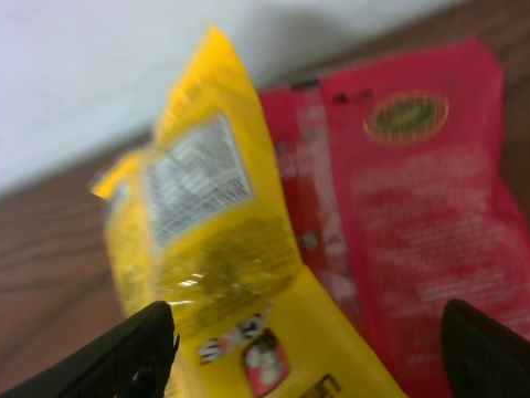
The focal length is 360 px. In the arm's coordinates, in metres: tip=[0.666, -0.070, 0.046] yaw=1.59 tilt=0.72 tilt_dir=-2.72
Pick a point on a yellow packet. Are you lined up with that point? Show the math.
Yellow packet: at (273, 344)
Going straight down, the gripper lands at: (302, 328)
Error right in the image ≈ -0.008 m
Error up in the image ≈ -0.005 m
Image right, in the arm's axes = (cos(yaw), sin(yaw)) = (cos(1.59), sin(1.59)) = (-0.019, 1.000)
Image up, in the arm's axes = (-sin(yaw), cos(yaw)) = (-1.000, -0.019)
Move = error right * image right + error up * image up = -0.008 * (-0.019, 1.000) + (-0.005) * (-1.000, -0.019) = (0.005, -0.008) m
Target = tip + move = (0.666, -0.070) + (0.005, -0.008) = (0.671, -0.078) m
Length of the move = sqrt(0.005^2 + (-0.008)^2) = 0.009 m
Lined up (within 0.02 m)? 0.009 < 0.02, so yes
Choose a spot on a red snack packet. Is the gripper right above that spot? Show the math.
Red snack packet: at (407, 136)
Going straight down, the gripper lands at: (302, 328)
Error right in the image ≈ 0.030 m
Error up in the image ≈ 0.058 m
Image right, in the arm's axes = (cos(yaw), sin(yaw)) = (cos(1.59), sin(1.59)) = (-0.019, 1.000)
Image up, in the arm's axes = (-sin(yaw), cos(yaw)) = (-1.000, -0.019)
Move = error right * image right + error up * image up = 0.030 * (-0.019, 1.000) + 0.058 * (-1.000, -0.019) = (-0.059, 0.029) m
Target = tip + move = (0.666, -0.070) + (-0.059, 0.029) = (0.607, -0.041) m
Length of the move = sqrt((-0.059)^2 + 0.029^2) = 0.066 m
Lined up (within 0.02 m)? 0.066 >= 0.02, so no
